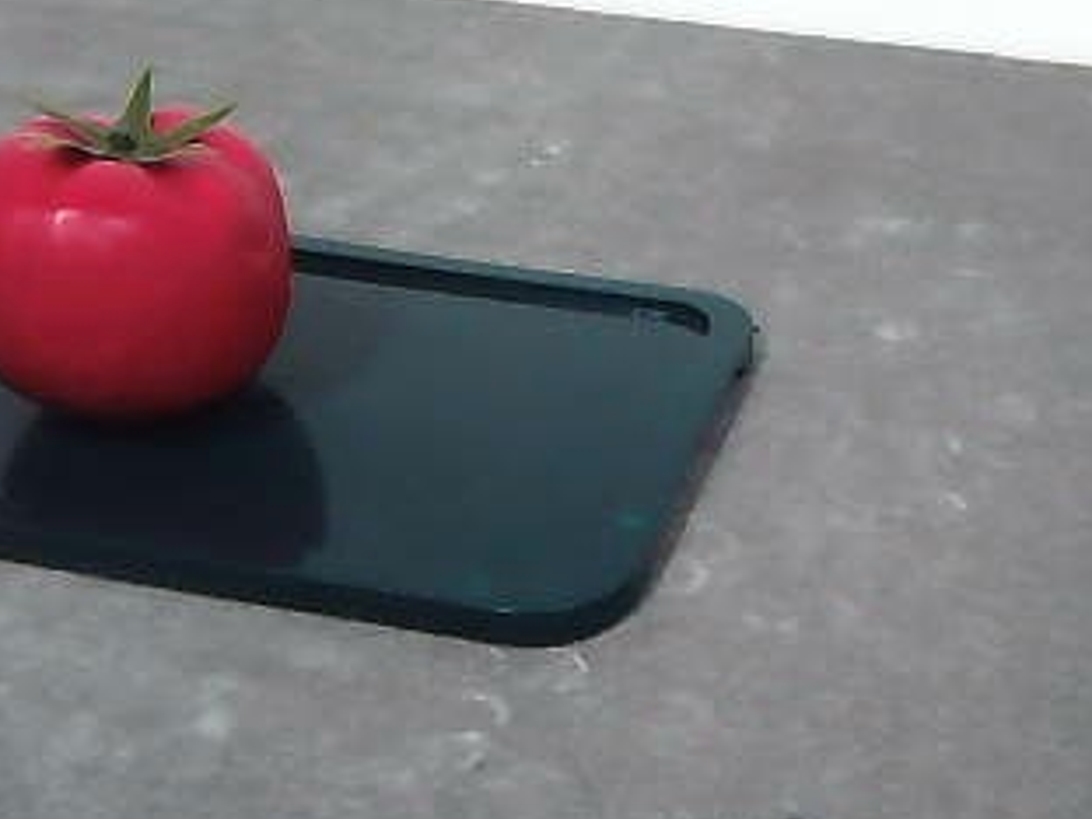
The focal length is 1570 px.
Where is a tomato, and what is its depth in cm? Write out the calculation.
Pixel: (120, 260)
Edges: (64, 118), (179, 411)
Size in the image = √((179 - 64)² + (411 - 118)²) = 315 px
Real size ≈ 7.3 cm
Distance from the camera = focal length × real size / size in the image = 1570 × 7.3 / 315 = 36.4 cm
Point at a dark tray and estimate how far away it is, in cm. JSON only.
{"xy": [470, 449], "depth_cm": 38.8}
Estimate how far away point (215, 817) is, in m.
0.286
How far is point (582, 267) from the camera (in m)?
0.486
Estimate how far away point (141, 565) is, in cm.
34.1
